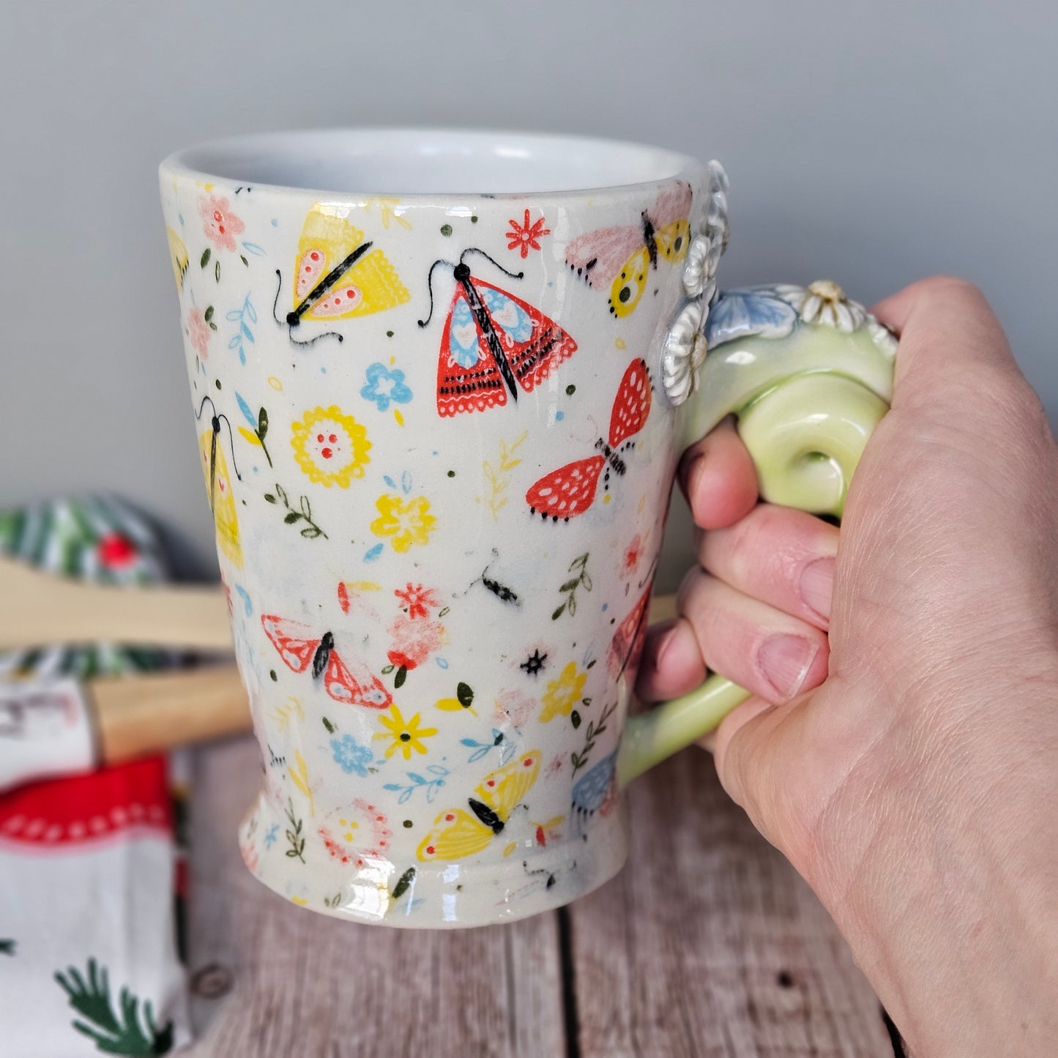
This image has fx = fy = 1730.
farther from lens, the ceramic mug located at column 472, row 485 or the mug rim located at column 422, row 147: mug rim
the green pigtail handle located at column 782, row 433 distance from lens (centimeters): 29.7
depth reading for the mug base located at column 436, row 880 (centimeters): 29.3
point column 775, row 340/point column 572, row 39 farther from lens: point column 572, row 39
